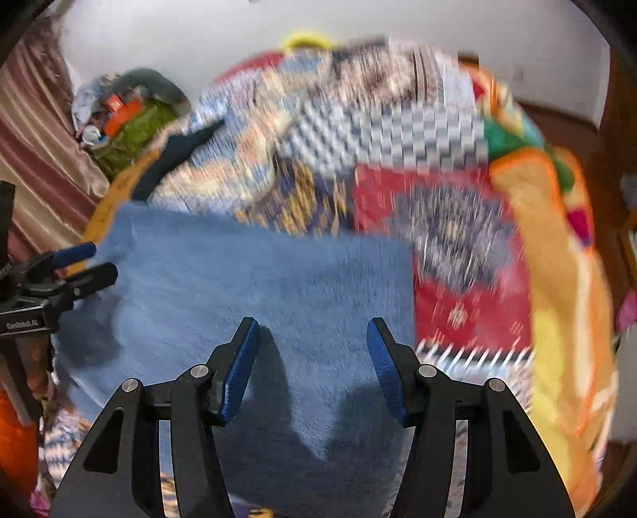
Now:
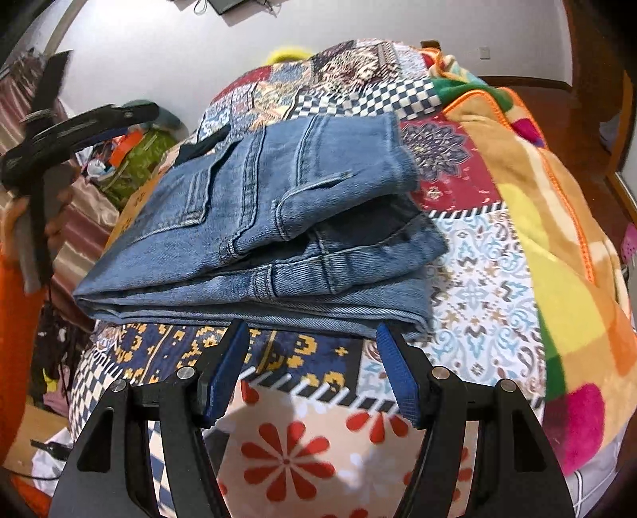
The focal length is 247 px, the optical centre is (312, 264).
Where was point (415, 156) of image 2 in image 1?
[446, 245]
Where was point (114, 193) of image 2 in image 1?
[106, 162]
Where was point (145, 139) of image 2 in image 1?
[144, 111]
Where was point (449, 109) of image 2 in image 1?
[497, 166]
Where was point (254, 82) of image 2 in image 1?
[259, 67]
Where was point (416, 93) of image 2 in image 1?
[460, 135]
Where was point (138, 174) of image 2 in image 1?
[131, 147]
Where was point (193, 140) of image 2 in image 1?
[185, 130]
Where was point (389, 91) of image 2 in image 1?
[424, 121]
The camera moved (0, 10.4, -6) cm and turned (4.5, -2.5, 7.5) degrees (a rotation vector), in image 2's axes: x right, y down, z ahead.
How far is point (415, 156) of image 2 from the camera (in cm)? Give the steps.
Same point in image 1: (446, 245)
Lens distortion: too large to triangulate
Estimated depth ≈ 23.6 cm
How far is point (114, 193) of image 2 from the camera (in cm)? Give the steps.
Same point in image 1: (106, 162)
Lens distortion: too large to triangulate
Estimated depth ≈ 134.7 cm
